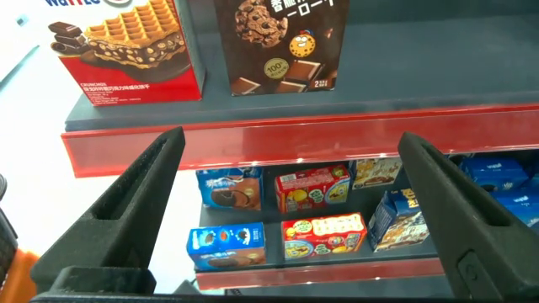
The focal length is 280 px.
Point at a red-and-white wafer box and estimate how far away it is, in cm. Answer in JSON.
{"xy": [126, 50], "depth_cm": 20.1}
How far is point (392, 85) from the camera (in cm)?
24.4
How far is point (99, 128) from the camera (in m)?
0.230
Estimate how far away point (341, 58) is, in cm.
27.2
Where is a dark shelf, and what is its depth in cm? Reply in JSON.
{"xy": [422, 71], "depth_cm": 25.6}
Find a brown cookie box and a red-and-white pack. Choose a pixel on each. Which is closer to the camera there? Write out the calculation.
Brown cookie box: pixel (282, 42), depth: about 20.3 cm
Red-and-white pack: pixel (324, 236), depth: about 49.4 cm
Depths: 20.3 < 49.4
Closer: brown cookie box
